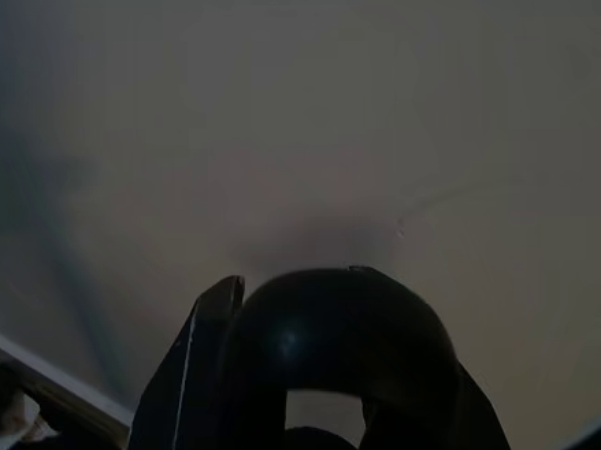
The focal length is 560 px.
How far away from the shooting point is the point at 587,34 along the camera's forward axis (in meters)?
0.216

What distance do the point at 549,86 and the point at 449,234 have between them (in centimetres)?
9.5

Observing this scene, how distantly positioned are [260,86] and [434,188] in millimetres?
103

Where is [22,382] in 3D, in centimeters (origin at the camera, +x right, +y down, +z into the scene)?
(-37.1, 20.9, 72.5)

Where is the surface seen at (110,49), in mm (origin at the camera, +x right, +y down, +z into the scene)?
(-111, -102, 311)

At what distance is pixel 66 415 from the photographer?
2.374 ft

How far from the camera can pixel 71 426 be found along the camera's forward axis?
723mm

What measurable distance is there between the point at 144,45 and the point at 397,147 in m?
0.149

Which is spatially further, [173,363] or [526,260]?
[526,260]

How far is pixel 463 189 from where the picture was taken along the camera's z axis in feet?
0.922

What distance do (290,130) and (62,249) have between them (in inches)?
11.10

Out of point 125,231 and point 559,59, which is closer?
point 559,59

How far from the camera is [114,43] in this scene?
1.003ft

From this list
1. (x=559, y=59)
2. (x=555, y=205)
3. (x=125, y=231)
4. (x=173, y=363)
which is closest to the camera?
(x=173, y=363)

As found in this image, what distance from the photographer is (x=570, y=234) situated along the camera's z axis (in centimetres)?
27.5

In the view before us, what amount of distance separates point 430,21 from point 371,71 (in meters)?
0.036

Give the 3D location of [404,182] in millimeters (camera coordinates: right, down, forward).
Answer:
(52, -22, 292)

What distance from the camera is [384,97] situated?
264mm

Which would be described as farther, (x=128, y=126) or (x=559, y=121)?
(x=128, y=126)

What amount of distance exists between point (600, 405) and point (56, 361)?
0.583m

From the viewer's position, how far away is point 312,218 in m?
0.333

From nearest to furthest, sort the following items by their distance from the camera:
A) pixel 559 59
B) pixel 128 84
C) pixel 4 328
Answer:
pixel 559 59 < pixel 128 84 < pixel 4 328

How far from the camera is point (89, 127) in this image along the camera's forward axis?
362mm
